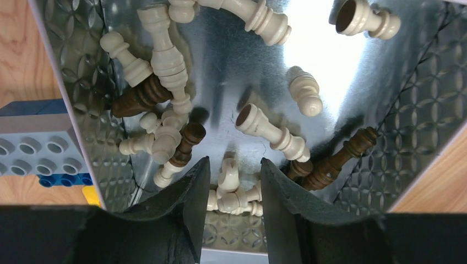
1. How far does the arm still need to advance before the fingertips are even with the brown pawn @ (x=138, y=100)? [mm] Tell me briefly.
Looking down the gripper's axis, the fingertips are behind the brown pawn @ (x=138, y=100) by 17 mm.
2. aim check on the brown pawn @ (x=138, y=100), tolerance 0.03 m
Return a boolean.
false
